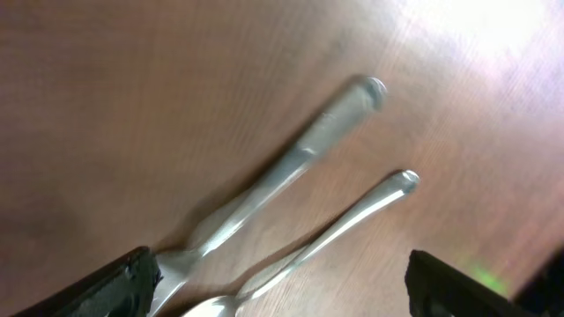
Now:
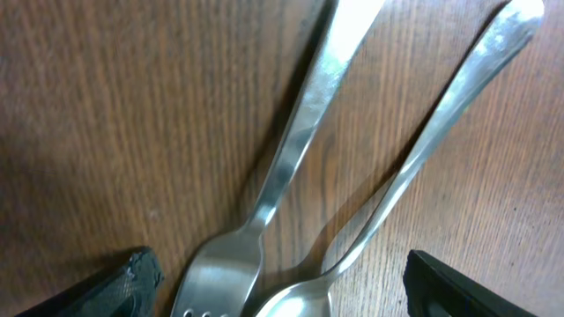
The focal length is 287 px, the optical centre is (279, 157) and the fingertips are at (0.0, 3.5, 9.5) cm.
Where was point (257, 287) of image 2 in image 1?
[190, 295]
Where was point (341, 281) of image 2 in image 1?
[249, 302]
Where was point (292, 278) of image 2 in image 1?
[218, 294]
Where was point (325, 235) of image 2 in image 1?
[249, 271]
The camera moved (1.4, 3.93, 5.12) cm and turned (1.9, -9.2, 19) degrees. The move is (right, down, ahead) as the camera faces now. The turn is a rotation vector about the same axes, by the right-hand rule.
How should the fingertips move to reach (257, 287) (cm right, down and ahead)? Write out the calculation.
Same point in image 1: (190, 295)
Lens distortion: small
With the camera's turn undone = (190, 295) rotated by (-1.9, 9.2, -19) degrees = (287, 317)
Parallax in x = 287 − 257 = 30 px
Pixels from centre = 287 − 279 = 8 px
Depth = (focal length × move right − pixels from centre × move ahead) ÷ parallax = (287 × 1.4 − 8 × 5.12) ÷ 30 = (401.8 − 40.96) ÷ 30 = 360.84 ÷ 30 = 12.0 cm
Right of the camera = (x − centre x) × depth ÷ focal length = (257 − 279) × 12.0 ÷ 287 = -0.9 cm
Down from the camera = (y − centre y) × depth ÷ focal length = (287 − 157) × 12.0 ÷ 287 = 5.4 cm
Offset = (right, down, depth) − fingertips = (-0.9, 5.4, 12.0) − (0.0, 3.5, 9.5) = (-0.9, 1.9, 2.5) cm
Is that point where the fingertips would close? no
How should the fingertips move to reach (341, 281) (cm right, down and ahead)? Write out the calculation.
Same point in image 1: (249, 302)
Lens distortion: small
With the camera's turn undone = (249, 302) rotated by (-1.9, 9.2, -19) degrees = (346, 310)
Parallax in y = 310 − 281 = 29 px
Pixels from centre = 310 − 157 = 153 px
Depth = (focal length × move down − pixels from centre × move ahead) ÷ parallax = (287 × 3.93 − 153 × 5.12) ÷ 29 = (1127.91 − 783.36) ÷ 29 = 344.55 ÷ 29 = 11.9 cm
Right of the camera = (x − centre x) × depth ÷ focal length = (341 − 279) × 11.9 ÷ 287 = 2.6 cm
Down from the camera = (y − centre y) × depth ÷ focal length = (281 − 157) × 11.9 ÷ 287 = 5.1 cm
Offset = (right, down, depth) − fingertips = (2.6, 5.1, 11.9) − (0.0, 3.5, 9.5) = (2.6, 1.6, 2.4) cm
Is that point where the fingertips would close? no
